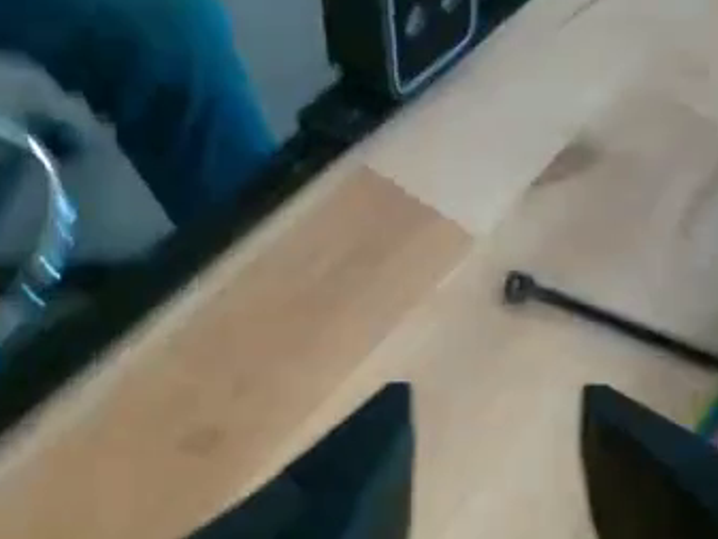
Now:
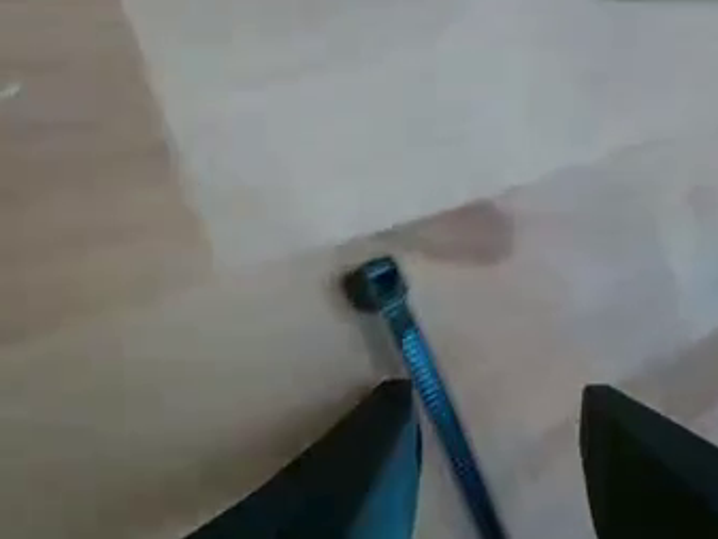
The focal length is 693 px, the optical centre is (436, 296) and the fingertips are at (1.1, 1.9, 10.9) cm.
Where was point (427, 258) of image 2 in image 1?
[555, 183]
